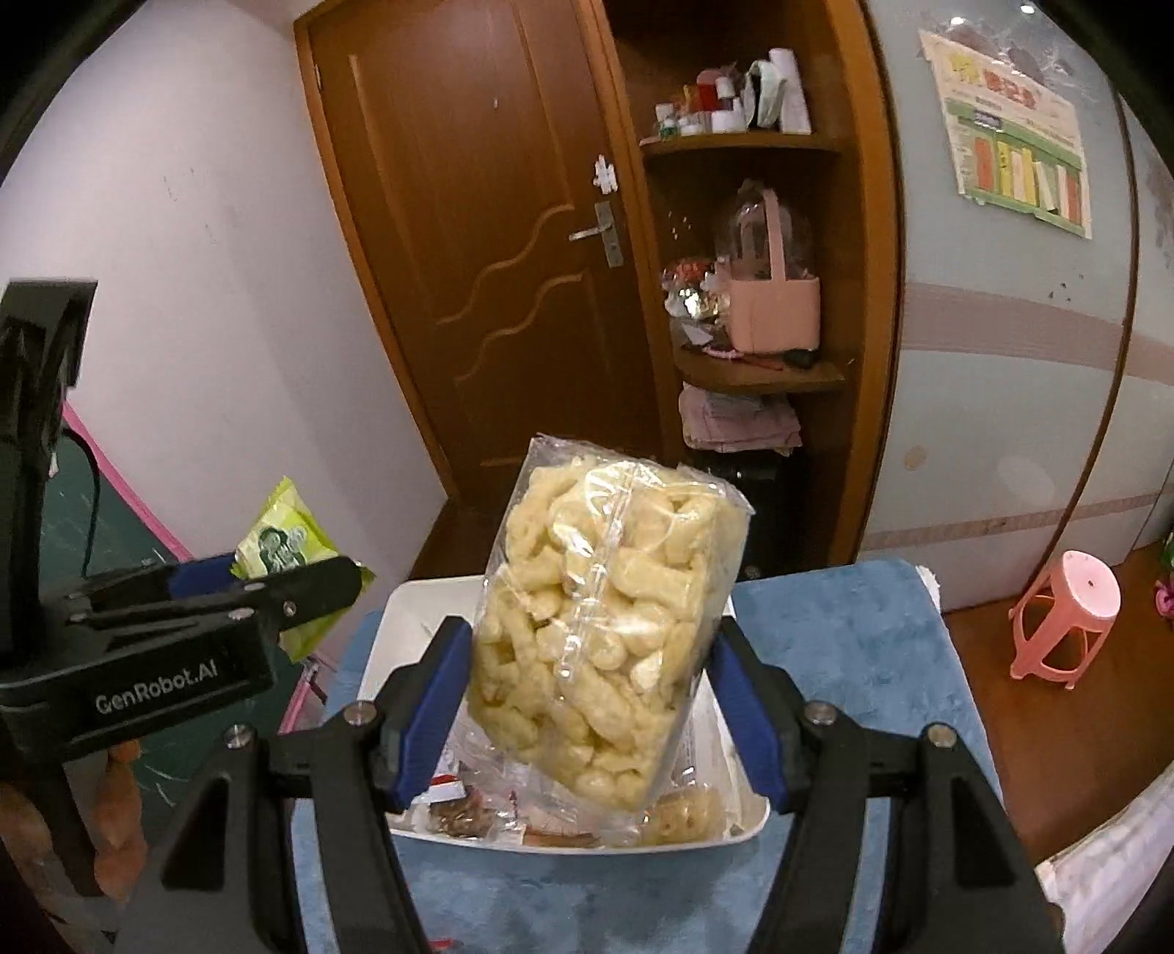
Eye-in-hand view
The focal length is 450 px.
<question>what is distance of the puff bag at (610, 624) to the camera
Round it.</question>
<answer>Maybe 10 cm.</answer>
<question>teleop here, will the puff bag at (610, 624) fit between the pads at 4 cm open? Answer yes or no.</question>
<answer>no</answer>
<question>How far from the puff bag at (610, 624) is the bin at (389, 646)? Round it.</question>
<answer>Around 35 cm, point to point.</answer>
